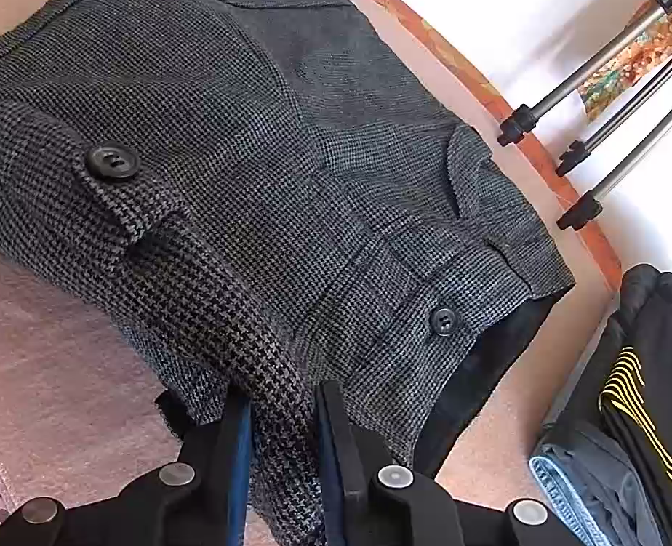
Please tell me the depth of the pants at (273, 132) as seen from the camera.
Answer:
Approximately 24.2 cm.
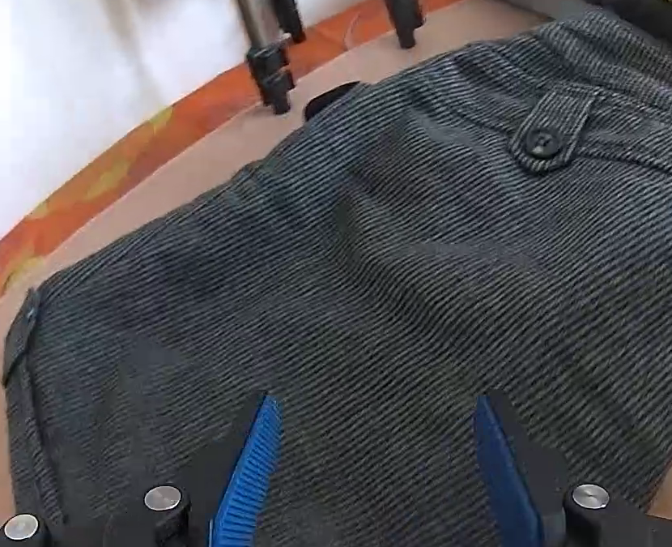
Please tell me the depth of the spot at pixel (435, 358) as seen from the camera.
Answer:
Approximately 15.6 cm.
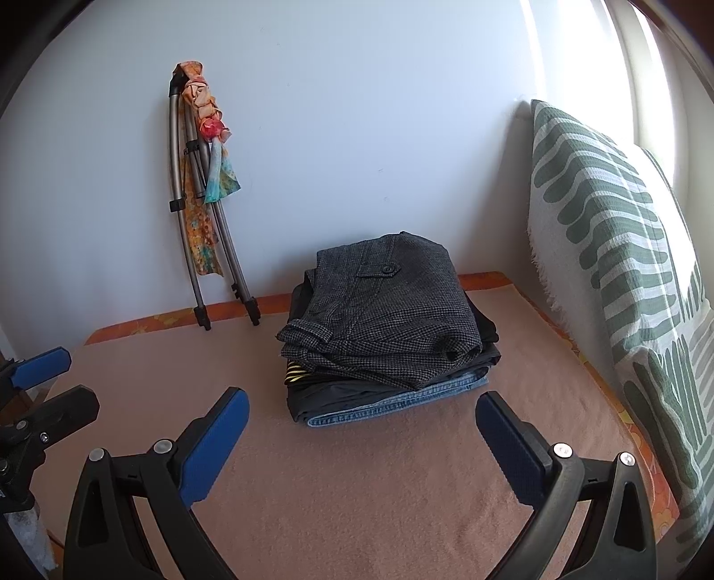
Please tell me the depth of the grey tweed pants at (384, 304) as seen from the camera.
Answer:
Approximately 30.6 cm.
